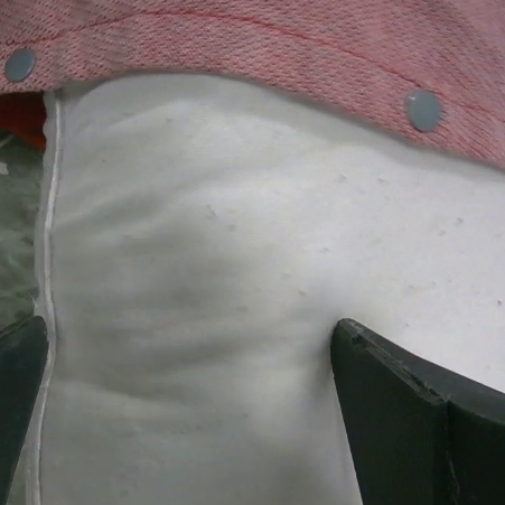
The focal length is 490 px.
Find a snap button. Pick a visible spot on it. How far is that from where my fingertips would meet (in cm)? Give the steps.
Where the fingertips would meet: at (188, 327), depth ≈ 14.9 cm
Snap button: at (423, 106), depth ≈ 14.8 cm
Ahead = object depth − fingertip depth = 14.8 − 14.9 = -0.1 cm
Right of the fingertips ≈ 7.2 cm
Down from the fingertips ≈ -6.8 cm
Total distance = √(ahead² + right² + down²) = √((-0.1)² + 7.2² + (-6.8)²) = 9.9 cm
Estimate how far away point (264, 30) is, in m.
0.14
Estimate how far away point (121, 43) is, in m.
0.14
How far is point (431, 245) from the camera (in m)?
0.15
